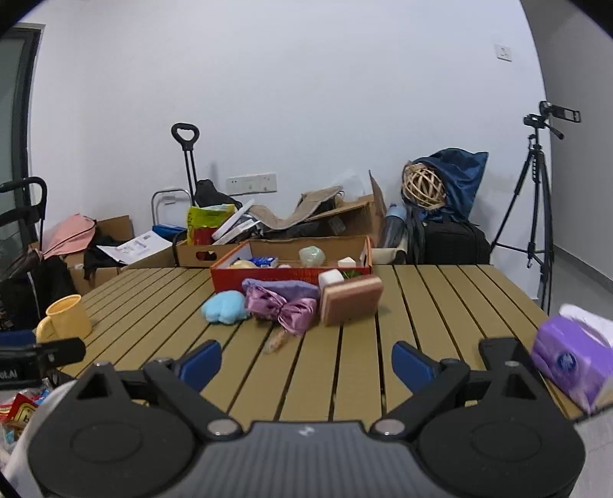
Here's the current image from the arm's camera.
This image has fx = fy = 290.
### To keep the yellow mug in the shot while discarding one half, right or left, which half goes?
right

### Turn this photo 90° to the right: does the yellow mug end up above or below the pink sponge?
above

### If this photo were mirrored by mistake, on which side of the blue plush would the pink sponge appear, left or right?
left

